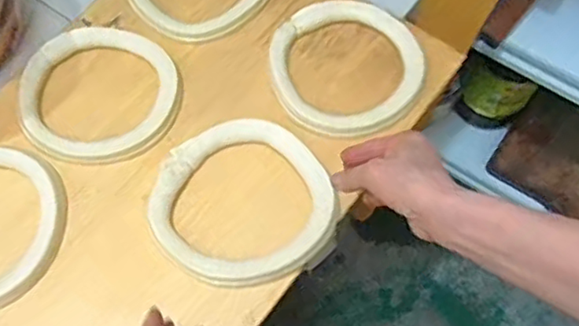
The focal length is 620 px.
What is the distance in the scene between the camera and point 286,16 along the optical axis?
76.2 centimetres

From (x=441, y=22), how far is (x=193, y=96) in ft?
2.037

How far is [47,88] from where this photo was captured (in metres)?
0.703

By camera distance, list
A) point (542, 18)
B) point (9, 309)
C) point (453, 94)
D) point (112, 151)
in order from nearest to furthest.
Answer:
point (9, 309), point (112, 151), point (542, 18), point (453, 94)

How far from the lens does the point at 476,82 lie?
54.37 inches

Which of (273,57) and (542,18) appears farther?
(542,18)

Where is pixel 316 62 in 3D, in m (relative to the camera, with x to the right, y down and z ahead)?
(0.031, -0.116, 0.731)

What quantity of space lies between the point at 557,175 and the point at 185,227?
1084 millimetres

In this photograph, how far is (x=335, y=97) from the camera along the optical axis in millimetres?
709

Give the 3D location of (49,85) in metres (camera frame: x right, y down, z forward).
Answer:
(-0.277, -0.090, 0.705)

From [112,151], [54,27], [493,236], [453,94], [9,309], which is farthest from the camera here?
[453,94]

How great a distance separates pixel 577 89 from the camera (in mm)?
1083

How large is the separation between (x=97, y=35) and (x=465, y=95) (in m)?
0.925

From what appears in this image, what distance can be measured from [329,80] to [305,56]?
0.136ft

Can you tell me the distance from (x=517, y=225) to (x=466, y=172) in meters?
1.090

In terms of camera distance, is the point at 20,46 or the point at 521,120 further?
the point at 521,120

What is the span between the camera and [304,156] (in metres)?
0.663

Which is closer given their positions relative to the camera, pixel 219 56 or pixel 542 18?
pixel 219 56

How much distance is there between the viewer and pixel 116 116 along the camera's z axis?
0.703 m

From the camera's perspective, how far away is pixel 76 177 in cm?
66.2

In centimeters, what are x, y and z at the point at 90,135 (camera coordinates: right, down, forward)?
(-22.8, -3.2, 69.3)

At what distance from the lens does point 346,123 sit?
2.245 ft

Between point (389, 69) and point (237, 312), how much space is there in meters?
0.328
